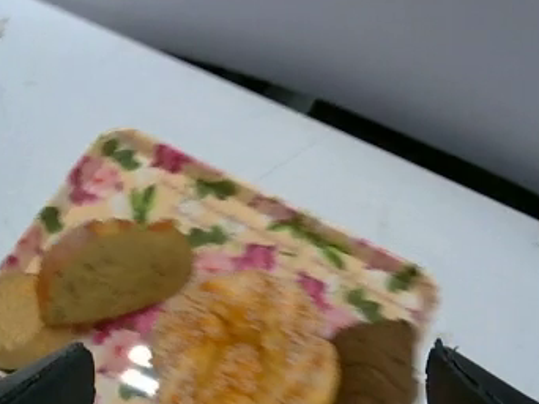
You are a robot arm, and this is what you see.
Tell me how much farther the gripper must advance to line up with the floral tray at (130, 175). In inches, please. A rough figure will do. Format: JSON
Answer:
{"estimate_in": 12}
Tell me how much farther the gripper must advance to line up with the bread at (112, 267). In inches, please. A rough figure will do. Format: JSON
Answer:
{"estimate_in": 8}
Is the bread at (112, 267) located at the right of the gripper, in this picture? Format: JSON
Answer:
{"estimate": false}
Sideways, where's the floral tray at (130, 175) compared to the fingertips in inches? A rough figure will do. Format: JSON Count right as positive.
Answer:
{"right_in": -5}
